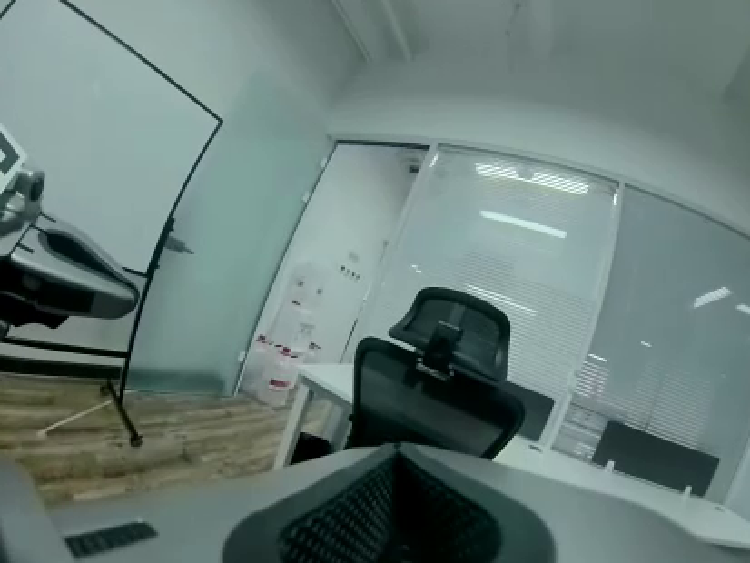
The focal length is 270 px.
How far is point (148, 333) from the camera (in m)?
1.560
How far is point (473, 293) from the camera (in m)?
1.635
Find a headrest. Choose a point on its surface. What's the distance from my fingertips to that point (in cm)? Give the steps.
Where the fingertips would meet: pixel (379, 440), depth ≈ 10.7 cm
Headrest: pixel (458, 329), depth ≈ 68.3 cm
Forward = object depth - fingertip depth = 68.3 - 10.7 = 57.6 cm
Right of the fingertips ≈ 16.4 cm
Down from the fingertips ≈ -0.7 cm
Straight-line distance = √(forward² + right² + down²) = √(57.6² + 16.4² + (-0.7)²) = 59.9 cm
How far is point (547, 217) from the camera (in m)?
1.554
